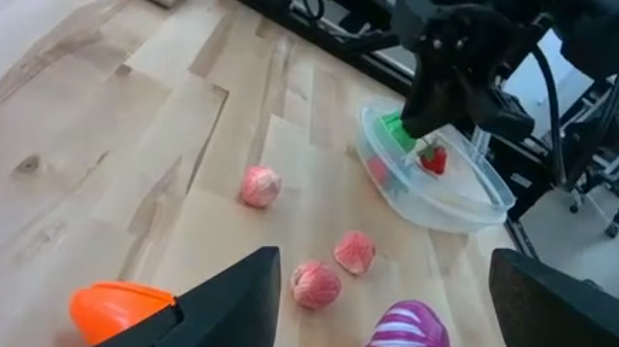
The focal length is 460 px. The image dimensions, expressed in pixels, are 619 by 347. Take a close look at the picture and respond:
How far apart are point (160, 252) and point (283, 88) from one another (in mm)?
293

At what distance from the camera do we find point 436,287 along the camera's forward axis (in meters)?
0.377

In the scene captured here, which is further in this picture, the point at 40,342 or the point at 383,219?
the point at 383,219

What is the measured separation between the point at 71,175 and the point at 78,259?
0.190 ft

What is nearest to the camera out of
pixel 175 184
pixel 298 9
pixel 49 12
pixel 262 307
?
pixel 262 307

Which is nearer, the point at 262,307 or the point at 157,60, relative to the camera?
the point at 262,307

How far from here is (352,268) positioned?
0.337 metres

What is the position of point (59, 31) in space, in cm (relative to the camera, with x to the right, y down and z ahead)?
(-18.8, -10.7, 36.5)

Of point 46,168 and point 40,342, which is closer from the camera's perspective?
point 40,342

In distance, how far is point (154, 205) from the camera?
0.941 ft

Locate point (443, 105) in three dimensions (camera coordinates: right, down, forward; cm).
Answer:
(11.9, -6.0, 40.3)

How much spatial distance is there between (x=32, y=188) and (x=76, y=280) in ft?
0.201

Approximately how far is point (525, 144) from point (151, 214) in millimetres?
743

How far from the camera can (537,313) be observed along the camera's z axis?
0.081 metres

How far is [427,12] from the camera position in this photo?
0.341 metres

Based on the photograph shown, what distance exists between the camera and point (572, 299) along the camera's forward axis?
73 millimetres

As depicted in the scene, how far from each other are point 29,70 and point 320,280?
0.235m

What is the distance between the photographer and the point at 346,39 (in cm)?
73.4

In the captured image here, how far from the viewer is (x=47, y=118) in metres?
0.294

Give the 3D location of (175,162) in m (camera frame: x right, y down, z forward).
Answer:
(-0.091, -0.007, 0.324)

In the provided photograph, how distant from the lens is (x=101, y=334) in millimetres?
200

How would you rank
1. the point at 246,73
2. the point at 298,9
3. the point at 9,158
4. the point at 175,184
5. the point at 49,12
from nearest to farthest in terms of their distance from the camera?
the point at 9,158
the point at 175,184
the point at 49,12
the point at 246,73
the point at 298,9

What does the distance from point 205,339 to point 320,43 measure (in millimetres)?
682
